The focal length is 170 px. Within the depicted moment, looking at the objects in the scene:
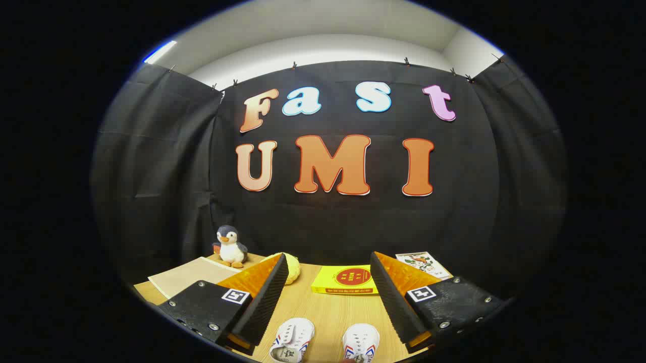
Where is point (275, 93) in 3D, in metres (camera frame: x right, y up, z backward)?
(-0.337, 0.697, -0.852)

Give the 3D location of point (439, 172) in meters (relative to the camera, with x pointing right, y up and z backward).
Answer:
(0.530, 0.088, -0.660)

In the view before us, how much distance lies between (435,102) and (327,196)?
2.770 feet

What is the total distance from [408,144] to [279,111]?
736mm

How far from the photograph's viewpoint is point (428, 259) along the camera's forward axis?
49.3 cm

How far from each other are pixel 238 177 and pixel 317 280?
30.94 inches

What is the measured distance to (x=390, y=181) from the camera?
28.10 inches

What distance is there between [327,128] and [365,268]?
0.744 m

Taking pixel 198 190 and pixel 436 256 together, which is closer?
pixel 436 256

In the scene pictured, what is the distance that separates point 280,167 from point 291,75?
734 mm

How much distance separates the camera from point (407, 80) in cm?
67.4

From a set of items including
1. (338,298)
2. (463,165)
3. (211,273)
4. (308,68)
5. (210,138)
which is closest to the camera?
(211,273)

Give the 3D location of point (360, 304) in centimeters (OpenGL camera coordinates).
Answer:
(10.1, -42.2, -39.1)

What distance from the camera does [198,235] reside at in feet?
2.624

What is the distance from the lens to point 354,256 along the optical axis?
746 millimetres

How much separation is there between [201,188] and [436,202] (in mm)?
1384

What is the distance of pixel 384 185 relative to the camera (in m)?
0.720

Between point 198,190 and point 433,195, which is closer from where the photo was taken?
point 433,195

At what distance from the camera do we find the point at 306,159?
798 millimetres

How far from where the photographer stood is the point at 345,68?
750mm

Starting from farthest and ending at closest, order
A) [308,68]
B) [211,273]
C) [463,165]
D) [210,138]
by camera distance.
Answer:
[210,138]
[308,68]
[463,165]
[211,273]

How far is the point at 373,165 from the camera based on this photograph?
2.395ft

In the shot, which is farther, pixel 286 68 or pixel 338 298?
pixel 286 68
